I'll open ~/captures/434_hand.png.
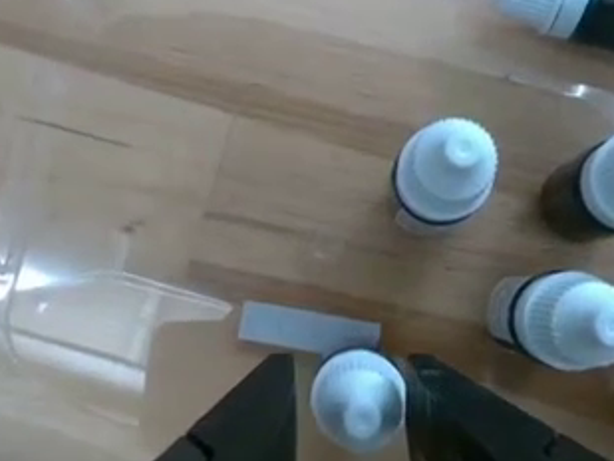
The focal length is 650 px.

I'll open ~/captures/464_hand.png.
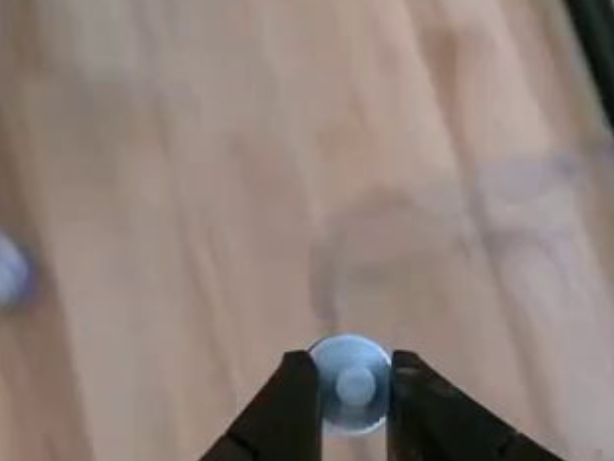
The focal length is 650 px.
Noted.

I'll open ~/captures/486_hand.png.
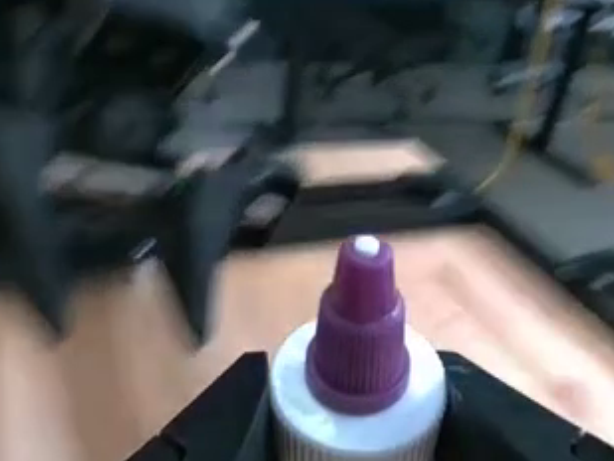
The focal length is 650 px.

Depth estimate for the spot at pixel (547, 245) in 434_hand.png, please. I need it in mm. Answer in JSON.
{"value_mm": 152}
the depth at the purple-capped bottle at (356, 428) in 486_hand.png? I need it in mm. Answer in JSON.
{"value_mm": 88}
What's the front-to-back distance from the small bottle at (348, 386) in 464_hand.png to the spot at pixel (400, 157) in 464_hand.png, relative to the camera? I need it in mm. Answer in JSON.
{"value_mm": 258}
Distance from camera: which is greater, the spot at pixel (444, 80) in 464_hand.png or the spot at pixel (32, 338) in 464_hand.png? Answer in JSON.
{"value": "spot at pixel (444, 80) in 464_hand.png"}
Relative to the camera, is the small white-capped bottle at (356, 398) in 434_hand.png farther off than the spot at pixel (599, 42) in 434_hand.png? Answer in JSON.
{"value": false}
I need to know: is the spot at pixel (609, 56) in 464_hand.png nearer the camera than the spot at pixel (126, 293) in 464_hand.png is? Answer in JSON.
{"value": false}
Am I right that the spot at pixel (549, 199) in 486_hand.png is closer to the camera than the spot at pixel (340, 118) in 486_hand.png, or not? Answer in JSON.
{"value": true}
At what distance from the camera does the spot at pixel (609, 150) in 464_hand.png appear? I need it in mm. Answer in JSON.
{"value_mm": 377}
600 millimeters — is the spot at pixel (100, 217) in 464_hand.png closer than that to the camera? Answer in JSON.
{"value": true}
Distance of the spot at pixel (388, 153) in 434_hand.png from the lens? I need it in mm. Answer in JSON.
{"value_mm": 157}
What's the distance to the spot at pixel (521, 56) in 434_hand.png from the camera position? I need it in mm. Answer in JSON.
{"value_mm": 156}
